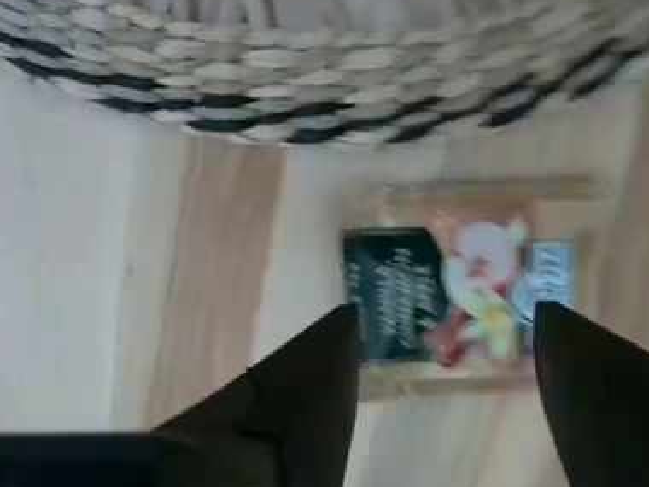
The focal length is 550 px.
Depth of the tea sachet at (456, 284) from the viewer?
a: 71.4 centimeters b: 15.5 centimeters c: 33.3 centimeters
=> b
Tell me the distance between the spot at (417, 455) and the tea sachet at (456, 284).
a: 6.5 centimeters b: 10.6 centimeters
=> a
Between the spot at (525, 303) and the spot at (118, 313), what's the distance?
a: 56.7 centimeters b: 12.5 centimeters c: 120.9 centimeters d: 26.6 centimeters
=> b
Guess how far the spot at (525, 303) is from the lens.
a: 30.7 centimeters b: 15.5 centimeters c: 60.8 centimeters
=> b
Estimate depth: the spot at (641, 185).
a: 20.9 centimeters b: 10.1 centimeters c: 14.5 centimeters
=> c
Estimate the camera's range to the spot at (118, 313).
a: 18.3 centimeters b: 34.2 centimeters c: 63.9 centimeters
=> a
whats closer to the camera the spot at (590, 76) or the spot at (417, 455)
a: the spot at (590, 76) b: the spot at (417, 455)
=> a
